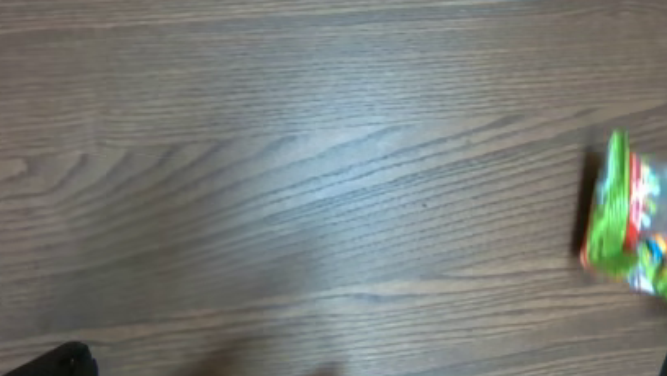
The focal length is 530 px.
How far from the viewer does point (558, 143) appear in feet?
1.431

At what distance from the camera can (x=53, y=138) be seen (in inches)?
15.30

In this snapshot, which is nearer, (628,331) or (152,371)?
(152,371)

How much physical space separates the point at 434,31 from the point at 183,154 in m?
0.219

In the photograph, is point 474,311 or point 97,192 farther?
point 474,311

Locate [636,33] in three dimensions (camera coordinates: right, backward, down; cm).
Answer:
(27.0, -45.0, -13.7)

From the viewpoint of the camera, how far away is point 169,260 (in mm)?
395

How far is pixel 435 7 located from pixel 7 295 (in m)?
0.382

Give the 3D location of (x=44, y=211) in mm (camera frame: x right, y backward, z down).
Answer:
(-201, -386, 17)

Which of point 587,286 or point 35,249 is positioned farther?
point 587,286

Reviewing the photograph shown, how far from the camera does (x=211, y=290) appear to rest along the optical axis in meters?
0.397

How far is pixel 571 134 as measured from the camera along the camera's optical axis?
43.8cm

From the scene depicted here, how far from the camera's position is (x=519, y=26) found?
0.436 metres

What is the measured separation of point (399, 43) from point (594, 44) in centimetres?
17.5

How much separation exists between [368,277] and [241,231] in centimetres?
10.3

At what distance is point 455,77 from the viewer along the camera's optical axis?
1.401ft

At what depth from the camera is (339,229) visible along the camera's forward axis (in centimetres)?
41.1

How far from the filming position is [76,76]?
1.287 ft

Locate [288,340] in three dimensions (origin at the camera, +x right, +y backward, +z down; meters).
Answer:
(-0.033, -0.403, 0.115)

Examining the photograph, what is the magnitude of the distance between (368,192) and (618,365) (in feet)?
0.862

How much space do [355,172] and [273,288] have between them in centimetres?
10.8
